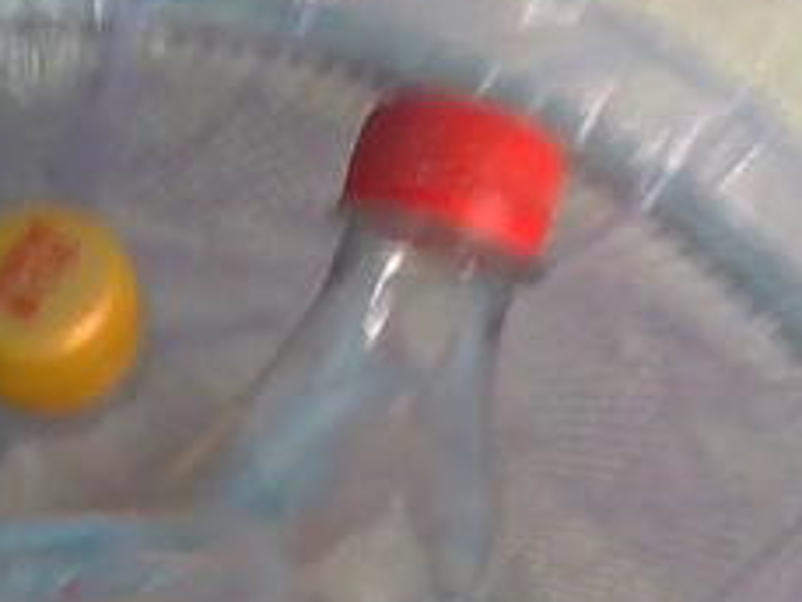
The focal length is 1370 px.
Prompt: Compute the depth of the red cap at (471, 166) in camera coordinates. [cm] A rough figure will do. Write numbers in words.
Response: nineteen centimetres

Prompt: Along whichever side is longest, how long is the red cap at (471, 166) in cm? A rough figure will do. Write numbers in words.
Response: three centimetres

Prompt: Is the red cap at (471, 166) more than 4 centimetres wide, edge to edge? Reply YES or NO.
Response: NO

